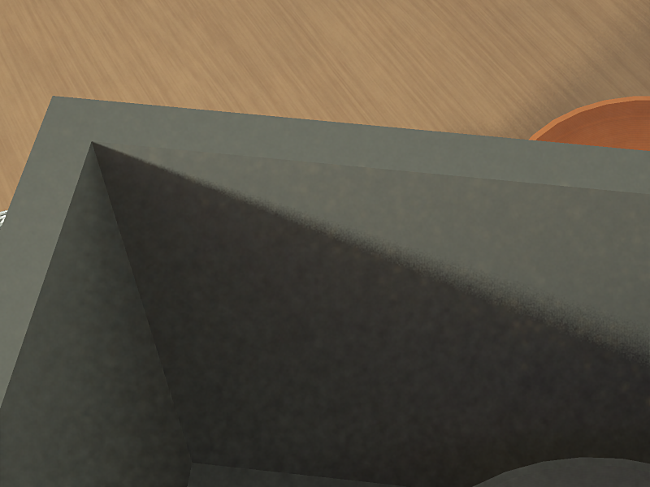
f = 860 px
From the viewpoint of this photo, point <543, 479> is 28 cm away.
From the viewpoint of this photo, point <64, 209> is 19 cm away.
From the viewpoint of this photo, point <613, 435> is 31 cm away.
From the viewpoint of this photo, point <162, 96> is 51 cm away.
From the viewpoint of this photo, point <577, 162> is 20 cm away.
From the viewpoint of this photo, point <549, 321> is 25 cm away.
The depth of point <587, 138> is 46 cm.
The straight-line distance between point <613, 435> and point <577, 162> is 15 cm.
